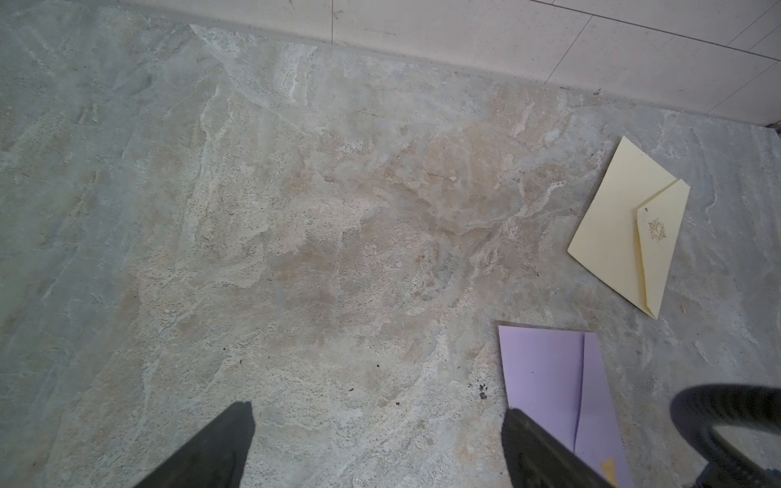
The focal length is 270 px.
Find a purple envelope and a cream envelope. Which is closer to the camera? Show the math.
Purple envelope: at (557, 387), depth: about 24.8 cm
Cream envelope: at (622, 245), depth: about 31.7 cm
Compare the depths: 24.8 < 31.7
Answer: purple envelope
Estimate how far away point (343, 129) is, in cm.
31.4
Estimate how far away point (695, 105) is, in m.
0.463
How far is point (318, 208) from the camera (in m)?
0.274
